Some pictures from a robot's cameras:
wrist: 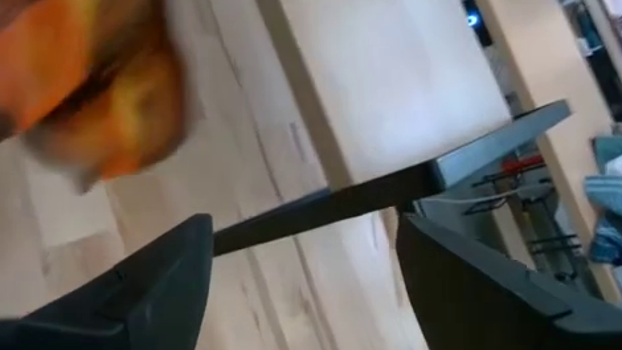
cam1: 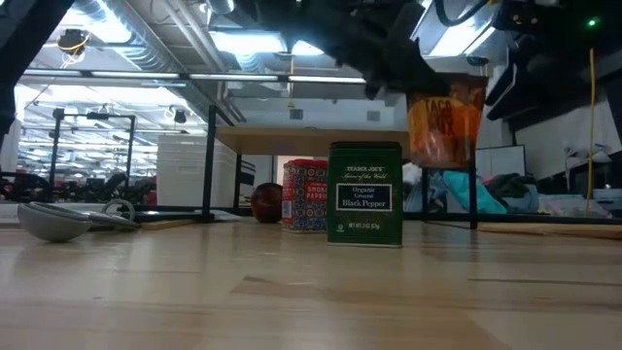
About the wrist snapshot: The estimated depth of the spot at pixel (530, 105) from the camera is 94.7 cm.
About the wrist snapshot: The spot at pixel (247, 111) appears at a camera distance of 34.4 cm.
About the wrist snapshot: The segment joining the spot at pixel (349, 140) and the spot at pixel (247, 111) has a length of 18.9 cm.
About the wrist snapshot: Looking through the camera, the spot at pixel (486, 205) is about 246.3 cm away.
